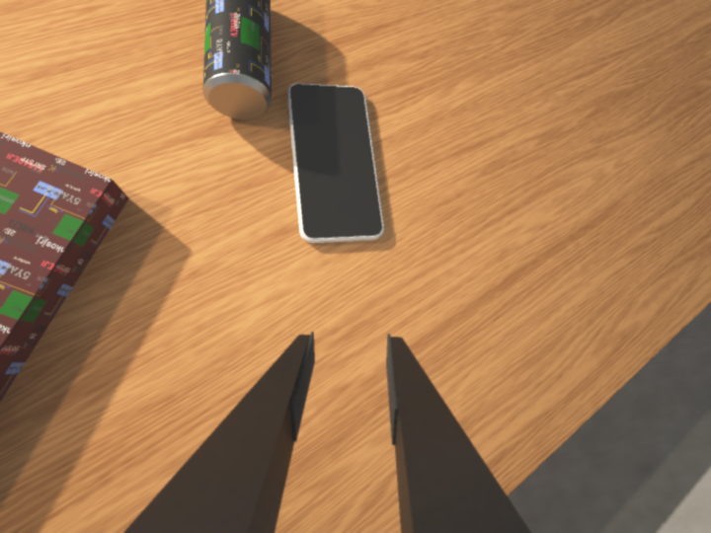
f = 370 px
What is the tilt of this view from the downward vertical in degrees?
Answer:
19
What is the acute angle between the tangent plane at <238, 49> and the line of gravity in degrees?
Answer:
86
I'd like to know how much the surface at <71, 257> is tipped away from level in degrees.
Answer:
90
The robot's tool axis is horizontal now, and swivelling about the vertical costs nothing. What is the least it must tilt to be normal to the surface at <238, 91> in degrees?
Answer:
0
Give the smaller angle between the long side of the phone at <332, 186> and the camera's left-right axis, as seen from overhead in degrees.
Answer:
83
